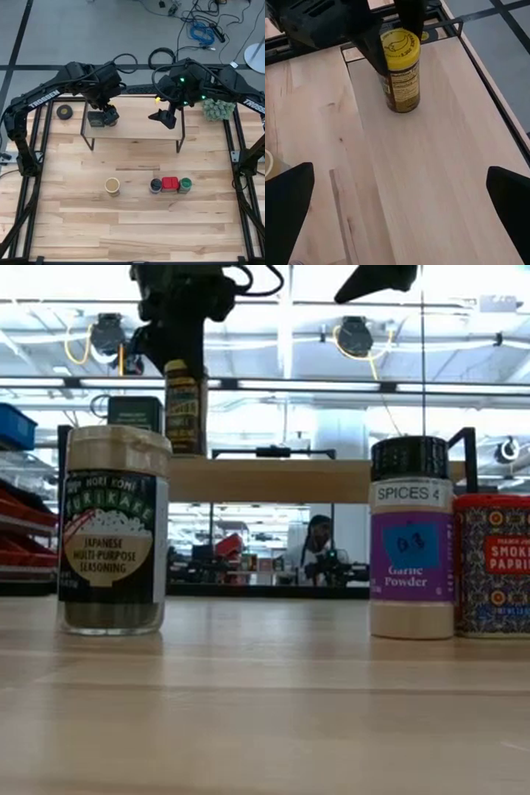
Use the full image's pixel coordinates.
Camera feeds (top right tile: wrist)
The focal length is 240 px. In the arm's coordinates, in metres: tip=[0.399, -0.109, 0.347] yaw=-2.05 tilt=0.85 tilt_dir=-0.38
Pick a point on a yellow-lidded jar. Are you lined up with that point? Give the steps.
Yellow-lidded jar: pixel (400, 70)
Spot straight below the gripper: (407, 228)
Offset right in the image ≈ 0.002 m
Offset up in the image ≈ 0.145 m
Image right, in the arm's axes = (cos(yaw), sin(yaw)) = (cos(-2.05), sin(-2.05)) = (-0.461, -0.887)
Image up, in the arm's axes = (-sin(yaw), cos(yaw)) = (0.887, -0.461)
Move = offset right · image right + offset up · image up = 0.002 · (-0.461, -0.887) + 0.145 · (0.887, -0.461) = (0.128, -0.069) m
Goal = tip + move = (0.399, -0.109) + (0.128, -0.069) = (0.527, -0.178) m
Length of the move = √(0.128² + (-0.069)²) = 0.145 m
Lined up (within 0.02 m)? 0.145 ≥ 0.02, so no
